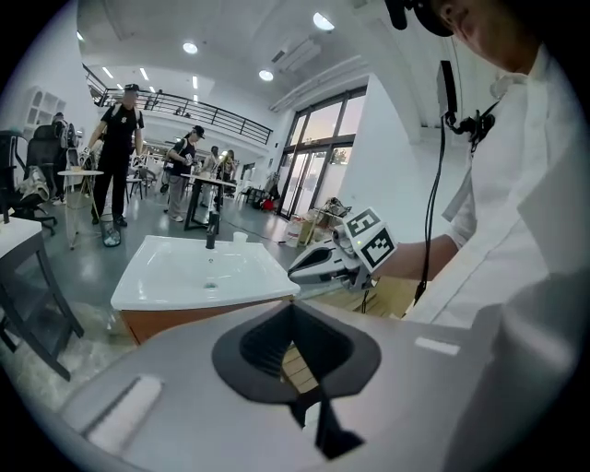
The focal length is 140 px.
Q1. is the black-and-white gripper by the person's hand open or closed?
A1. its jaws look closed or nearly closed.

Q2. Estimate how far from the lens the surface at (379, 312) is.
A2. About 1598 mm.

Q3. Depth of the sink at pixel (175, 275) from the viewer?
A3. About 368 mm.

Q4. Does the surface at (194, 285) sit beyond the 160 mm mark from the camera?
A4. Yes.

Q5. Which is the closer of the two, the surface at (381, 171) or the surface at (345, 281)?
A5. The surface at (345, 281).

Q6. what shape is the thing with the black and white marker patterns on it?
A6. like a cube

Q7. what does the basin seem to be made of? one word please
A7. ceramic

